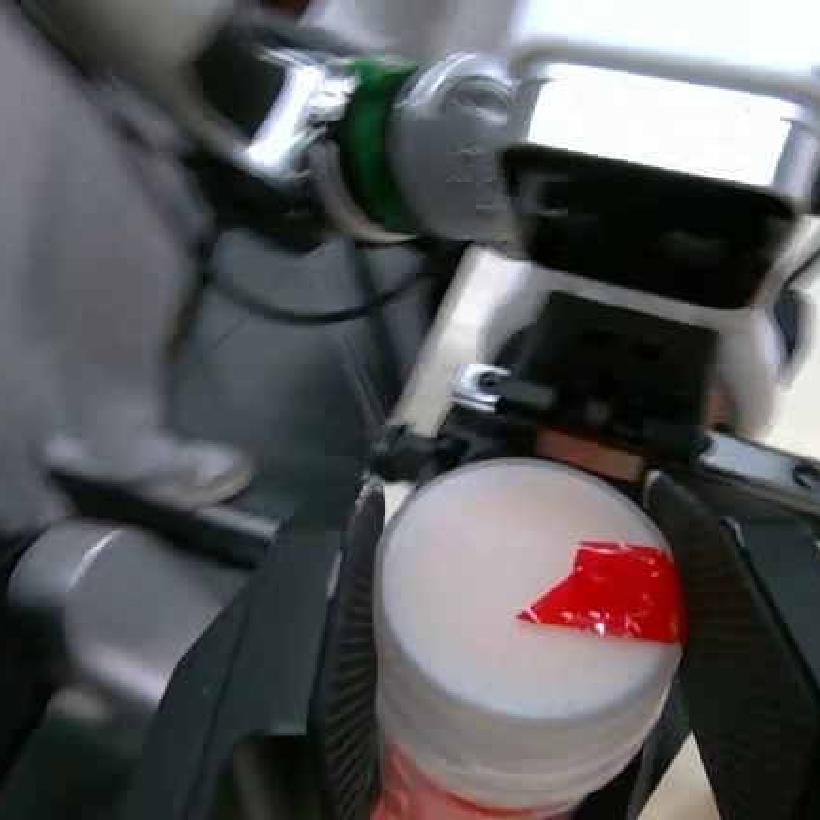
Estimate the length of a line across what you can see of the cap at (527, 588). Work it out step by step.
Actual size ~ 4.4 cm
Edges: (527, 460), (527, 805)
Apparent size = 805 - 460 = 345 px
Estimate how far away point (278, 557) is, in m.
0.08
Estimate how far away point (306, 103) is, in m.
0.27
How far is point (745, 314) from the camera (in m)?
0.13
